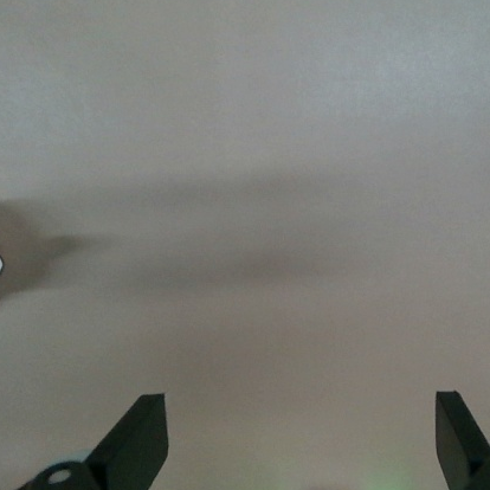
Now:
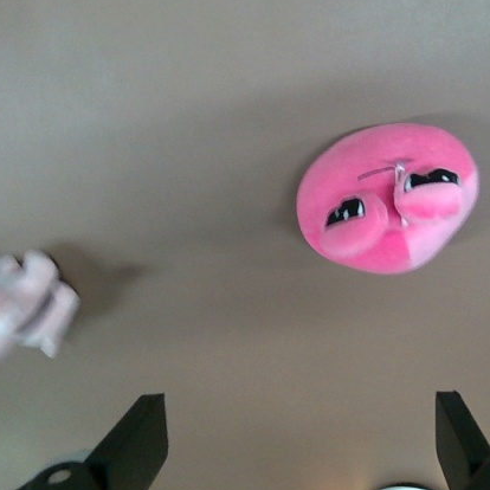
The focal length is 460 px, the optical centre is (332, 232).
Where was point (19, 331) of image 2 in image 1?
out of view
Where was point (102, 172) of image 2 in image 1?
[55, 134]
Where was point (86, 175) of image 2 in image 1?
[38, 136]
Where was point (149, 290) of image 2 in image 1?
[84, 265]
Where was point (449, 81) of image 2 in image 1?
[404, 91]
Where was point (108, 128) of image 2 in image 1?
[70, 91]
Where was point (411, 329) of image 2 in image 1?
[347, 329]
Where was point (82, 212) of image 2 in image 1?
[25, 174]
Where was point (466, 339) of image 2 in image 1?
[400, 343]
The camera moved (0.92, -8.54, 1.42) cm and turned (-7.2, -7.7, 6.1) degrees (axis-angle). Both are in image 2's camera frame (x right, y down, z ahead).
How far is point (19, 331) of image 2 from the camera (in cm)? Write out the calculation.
Same point in image 1: out of view, so can't triangulate
Depth ≈ 57.4 cm
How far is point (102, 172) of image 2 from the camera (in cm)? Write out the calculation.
Same point in image 1: (55, 134)
Lens distortion: small
With the camera's turn undone = (55, 134) rotated by (7.2, 7.7, -6.1) degrees = (115, 107)
Disparity in y = 107 − 172 = -65 px
Pixels from centre = 107 − 232 = -125 px
Depth = (focal length × move down − pixels from centre × move ahead) / disparity = (460 × (-8.54) − (-125) × 1.42) / (-65) = (-3928.4 − (-177.5)) / (-65) = -3750.9 / (-65) = 57.7 cm
